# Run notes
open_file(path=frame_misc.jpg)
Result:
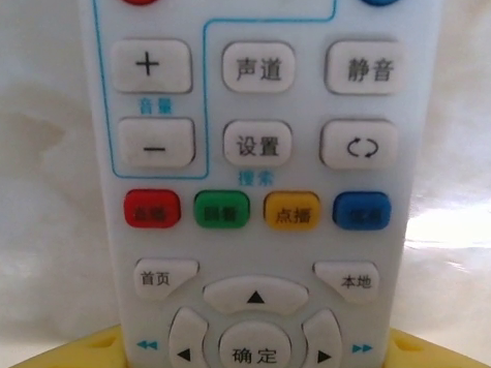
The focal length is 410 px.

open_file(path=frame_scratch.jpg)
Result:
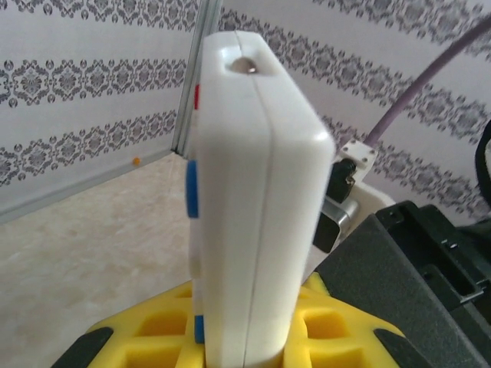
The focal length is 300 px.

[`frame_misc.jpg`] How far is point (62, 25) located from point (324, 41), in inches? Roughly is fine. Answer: 2
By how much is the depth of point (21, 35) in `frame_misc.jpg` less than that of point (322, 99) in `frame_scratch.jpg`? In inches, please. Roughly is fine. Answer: 23
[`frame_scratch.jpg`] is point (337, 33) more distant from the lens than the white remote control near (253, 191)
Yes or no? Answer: yes
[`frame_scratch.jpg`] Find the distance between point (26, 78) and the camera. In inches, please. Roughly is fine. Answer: 18
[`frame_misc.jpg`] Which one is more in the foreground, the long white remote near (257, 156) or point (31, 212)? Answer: long white remote near (257, 156)
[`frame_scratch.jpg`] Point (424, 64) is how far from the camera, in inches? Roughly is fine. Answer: 22
